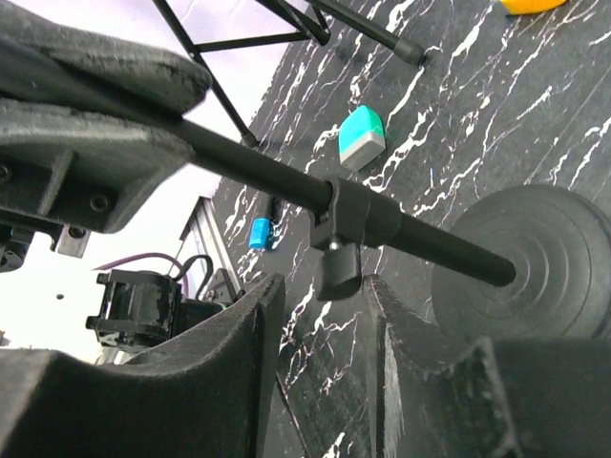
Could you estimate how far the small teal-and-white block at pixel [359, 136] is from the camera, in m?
0.371 m
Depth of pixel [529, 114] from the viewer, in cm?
25.7 cm
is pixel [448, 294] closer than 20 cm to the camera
no
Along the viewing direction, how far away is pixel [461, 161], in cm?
29.2 cm
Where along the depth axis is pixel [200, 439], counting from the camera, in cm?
6.4 cm
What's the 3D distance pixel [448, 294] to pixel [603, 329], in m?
0.088 m
